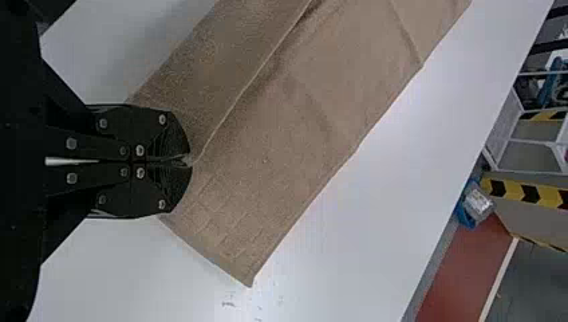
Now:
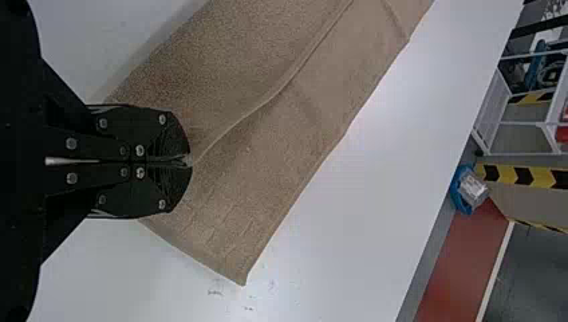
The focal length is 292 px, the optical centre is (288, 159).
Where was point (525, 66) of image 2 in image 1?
[540, 82]
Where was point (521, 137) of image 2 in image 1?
[531, 155]
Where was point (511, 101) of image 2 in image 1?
[522, 117]
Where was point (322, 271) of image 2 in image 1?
[327, 280]
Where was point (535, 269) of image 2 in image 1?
[536, 287]
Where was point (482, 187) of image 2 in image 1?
[488, 202]
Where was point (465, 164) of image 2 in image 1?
[472, 178]
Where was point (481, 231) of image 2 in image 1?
[483, 246]
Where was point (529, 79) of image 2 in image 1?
[543, 96]
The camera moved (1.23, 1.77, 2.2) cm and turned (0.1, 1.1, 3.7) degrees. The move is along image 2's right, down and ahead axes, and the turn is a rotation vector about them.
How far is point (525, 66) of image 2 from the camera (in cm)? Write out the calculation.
Same point in image 1: (540, 82)
Lens distortion: small
Without the rotation = (540, 82) rotated by (-0.1, -1.1, -3.7) degrees = (525, 68)
Shift in y = 68 - 66 = 2 px, too small to triangulate
Depth ≈ 237.4 cm
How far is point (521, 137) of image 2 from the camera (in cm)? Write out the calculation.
Same point in image 1: (531, 155)
Lens distortion: small
Without the rotation = (531, 155) rotated by (-0.1, -1.1, -3.7) degrees = (521, 140)
Shift in y = 140 - 137 = 3 px, too small to triangulate
Depth ≈ 200.4 cm
